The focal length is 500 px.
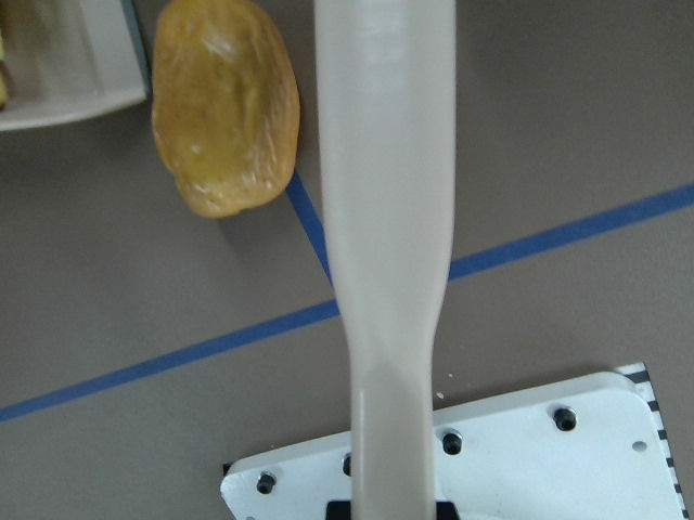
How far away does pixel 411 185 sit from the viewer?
115mm

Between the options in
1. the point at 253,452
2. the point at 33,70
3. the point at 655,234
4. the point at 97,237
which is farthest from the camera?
the point at 253,452

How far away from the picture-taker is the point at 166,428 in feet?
1.085

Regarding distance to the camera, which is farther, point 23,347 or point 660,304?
point 23,347

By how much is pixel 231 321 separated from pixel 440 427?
132 mm

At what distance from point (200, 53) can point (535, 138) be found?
0.146m

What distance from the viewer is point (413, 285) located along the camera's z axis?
0.118m

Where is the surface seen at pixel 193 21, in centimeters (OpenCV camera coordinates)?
(-6.0, -9.2, 19.4)

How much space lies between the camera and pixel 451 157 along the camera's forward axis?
12.3cm

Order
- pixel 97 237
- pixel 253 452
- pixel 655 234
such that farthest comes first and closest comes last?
pixel 253 452 → pixel 97 237 → pixel 655 234

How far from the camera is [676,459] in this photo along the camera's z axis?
0.271 meters

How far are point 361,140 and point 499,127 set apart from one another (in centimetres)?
13.2

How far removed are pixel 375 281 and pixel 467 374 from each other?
0.176m

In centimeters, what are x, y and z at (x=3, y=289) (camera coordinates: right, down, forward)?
(-21.6, 2.0, 31.3)

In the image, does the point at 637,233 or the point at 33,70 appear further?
the point at 33,70

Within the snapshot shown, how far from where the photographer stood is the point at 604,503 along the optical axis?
0.896ft

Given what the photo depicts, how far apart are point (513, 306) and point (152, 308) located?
0.204 meters

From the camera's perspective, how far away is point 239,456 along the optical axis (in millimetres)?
328

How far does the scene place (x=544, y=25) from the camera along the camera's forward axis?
0.682ft

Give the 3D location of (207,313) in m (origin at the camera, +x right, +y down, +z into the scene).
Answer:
(-0.082, 0.032, 0.291)

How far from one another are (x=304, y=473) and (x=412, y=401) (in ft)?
0.702

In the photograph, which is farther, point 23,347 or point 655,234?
point 23,347

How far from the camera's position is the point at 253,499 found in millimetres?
323
